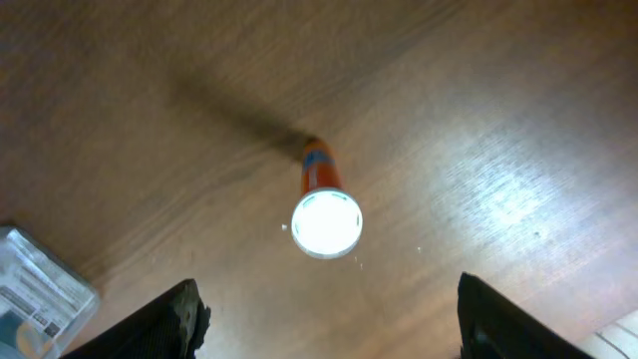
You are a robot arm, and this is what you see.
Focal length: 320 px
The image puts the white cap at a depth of 15.6 centimetres.
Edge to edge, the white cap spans 3.3 centimetres.
